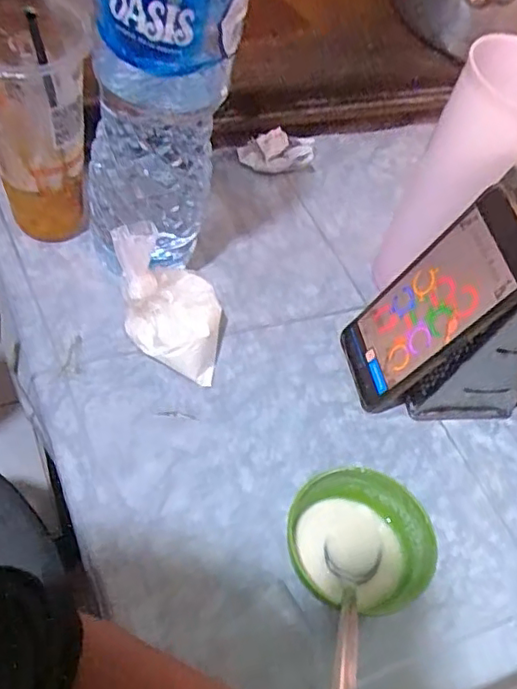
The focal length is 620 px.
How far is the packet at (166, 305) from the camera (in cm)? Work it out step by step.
Endpoints: (112, 231), (210, 386)
Actual size ≈ 13.4 cm
Apparent size = sqrt((210 - 112)^2 + (386 - 231)^2) = 183 px
Distance from the camera = focal length * actual size / apparent size = 620 * 13.4 / 183 = 45.4 cm
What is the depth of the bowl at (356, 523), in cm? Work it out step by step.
Endpoints: (286, 543), (437, 544)
Actual size ≈ 9.8 cm
Apparent size = sqrt((437 - 286)^2 + (544 - 543)^2) = 151 px
Distance from the camera = focal length * actual size / apparent size = 620 * 9.8 / 151 = 40.2 cm
